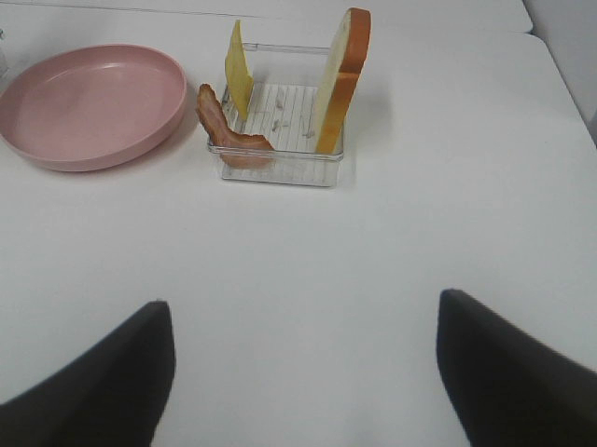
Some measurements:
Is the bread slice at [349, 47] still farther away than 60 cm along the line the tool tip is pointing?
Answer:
no
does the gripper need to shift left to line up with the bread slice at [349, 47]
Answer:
no
